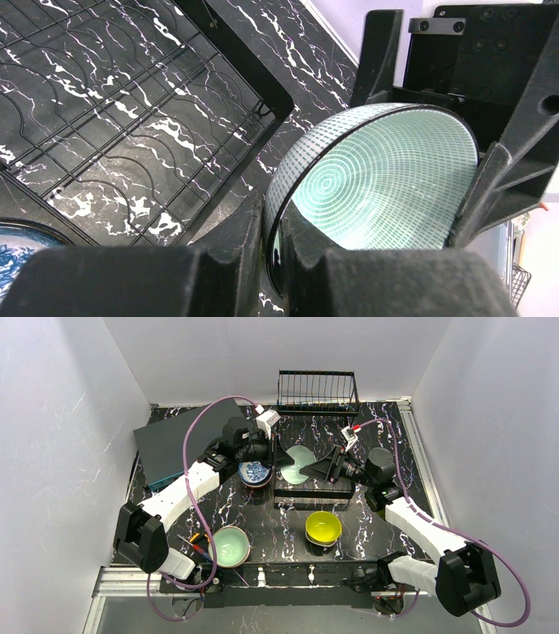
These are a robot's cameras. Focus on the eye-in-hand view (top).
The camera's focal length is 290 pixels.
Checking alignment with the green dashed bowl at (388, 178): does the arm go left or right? Right.
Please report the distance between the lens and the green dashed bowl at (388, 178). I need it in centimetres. 15cm.
